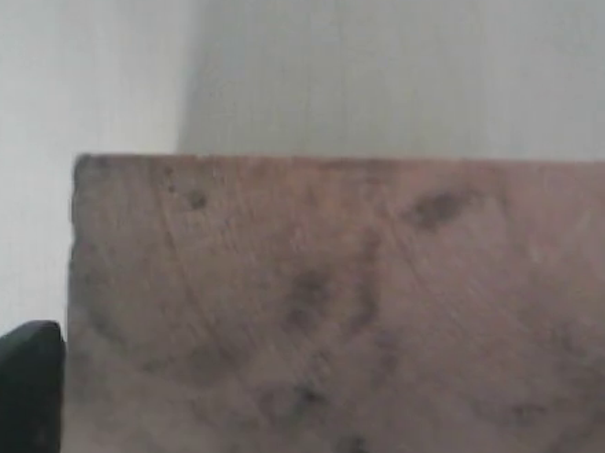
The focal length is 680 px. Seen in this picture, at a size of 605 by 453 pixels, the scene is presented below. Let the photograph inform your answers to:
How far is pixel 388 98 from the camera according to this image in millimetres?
163

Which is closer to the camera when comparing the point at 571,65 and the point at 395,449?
the point at 395,449

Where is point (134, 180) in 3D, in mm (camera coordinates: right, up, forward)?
(-21, 6, 86)

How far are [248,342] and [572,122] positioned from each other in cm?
11.4

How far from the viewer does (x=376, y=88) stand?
0.16 m

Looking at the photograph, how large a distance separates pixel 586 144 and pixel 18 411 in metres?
0.14

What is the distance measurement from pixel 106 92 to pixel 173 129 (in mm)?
18

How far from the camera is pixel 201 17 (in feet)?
0.53

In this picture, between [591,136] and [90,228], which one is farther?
[591,136]

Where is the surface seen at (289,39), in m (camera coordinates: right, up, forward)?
(-0.003, 0.045, 0.162)

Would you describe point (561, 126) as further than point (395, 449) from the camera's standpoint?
Yes

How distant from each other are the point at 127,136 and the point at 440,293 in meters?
0.10

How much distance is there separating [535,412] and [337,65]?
0.330 feet

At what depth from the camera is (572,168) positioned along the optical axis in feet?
0.28

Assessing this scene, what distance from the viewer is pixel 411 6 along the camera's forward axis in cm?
16.2

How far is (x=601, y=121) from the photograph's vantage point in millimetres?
164

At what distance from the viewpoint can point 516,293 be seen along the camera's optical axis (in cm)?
8.7

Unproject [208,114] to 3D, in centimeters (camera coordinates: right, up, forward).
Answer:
(-2.3, 2.7, 16.2)

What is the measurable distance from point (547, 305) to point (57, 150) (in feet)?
0.39

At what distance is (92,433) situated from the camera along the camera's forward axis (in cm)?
8.6

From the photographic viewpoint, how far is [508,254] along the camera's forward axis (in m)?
0.09
